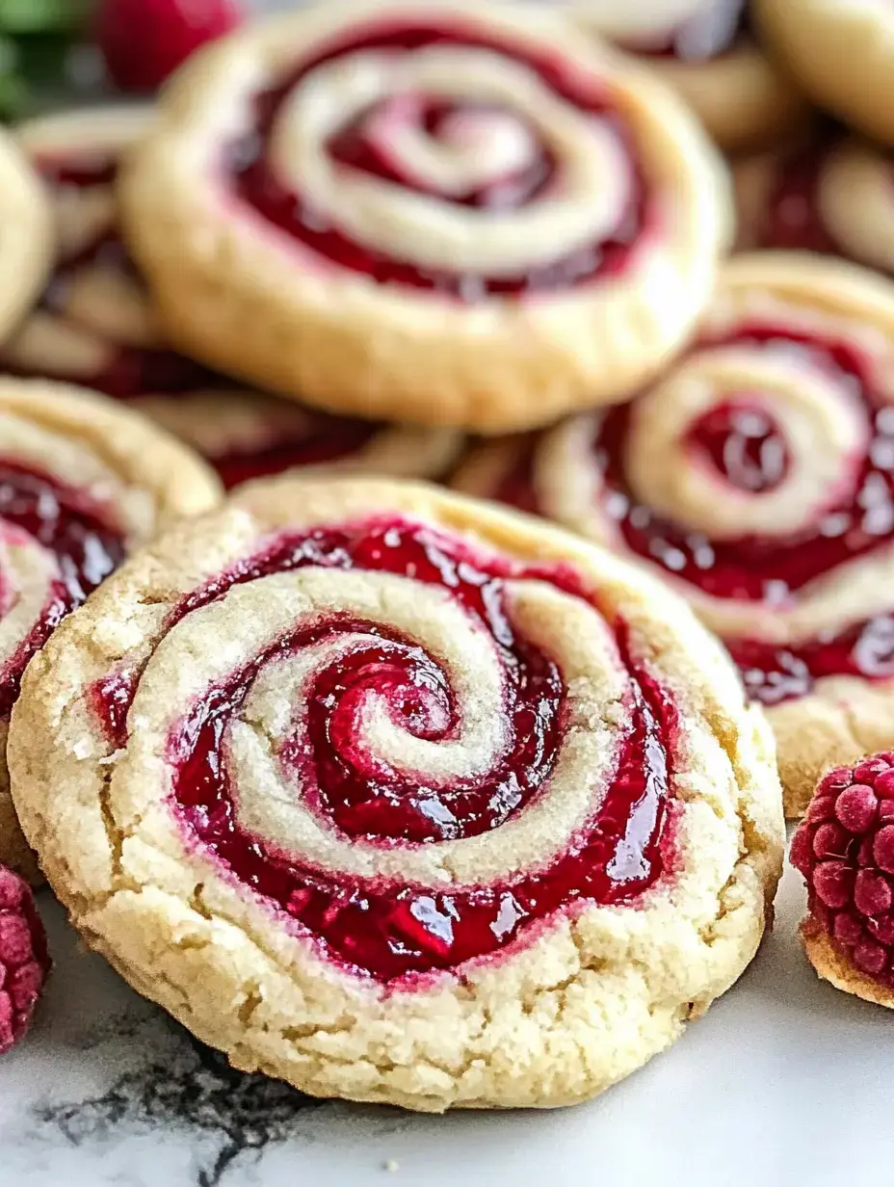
Prompt: Judging by the image, how wide do you think the spiral jam swirl at <412, 751> is (mm)?
Response: About 54 mm

Prompt: If I drew a straight line from the pale cookie dough spiral at <402, 794> to the spiral jam swirl at <412, 751>, how long would it be (mm)?
Response: About 4 mm

Prompt: What would you say the width of the pale cookie dough spiral at <402, 794> is (mm)?
Response: About 73 mm

Prompt: Estimate depth: the spiral jam swirl at <412, 751>. (Unit: mm)
Response: About 209 mm

Prompt: Where along the depth axis is the pale cookie dough spiral at <402, 794>, counting from the camera (mm)?
Response: About 207 mm

